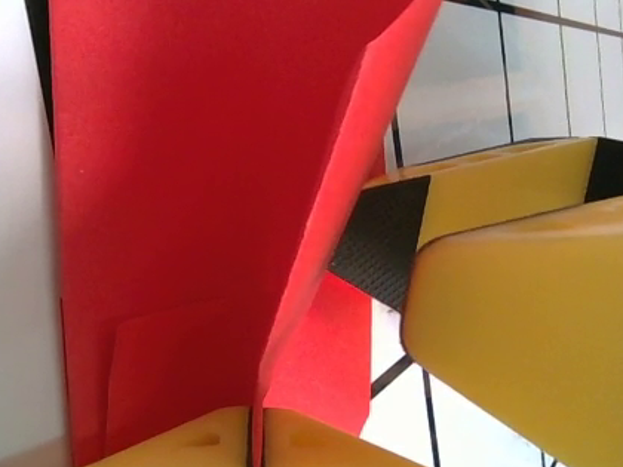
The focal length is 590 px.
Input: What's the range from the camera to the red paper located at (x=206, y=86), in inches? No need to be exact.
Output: The red paper located at (x=206, y=86) sits about 4 inches away.
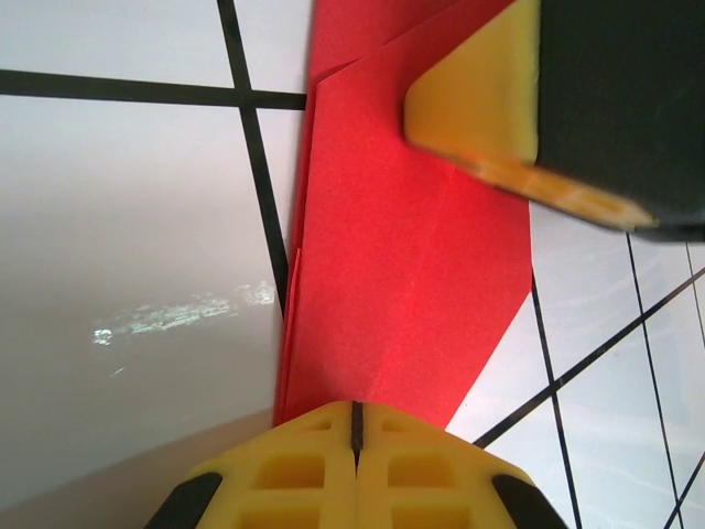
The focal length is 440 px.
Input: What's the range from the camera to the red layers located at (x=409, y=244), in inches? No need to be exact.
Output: The red layers located at (x=409, y=244) sits about 5 inches away.
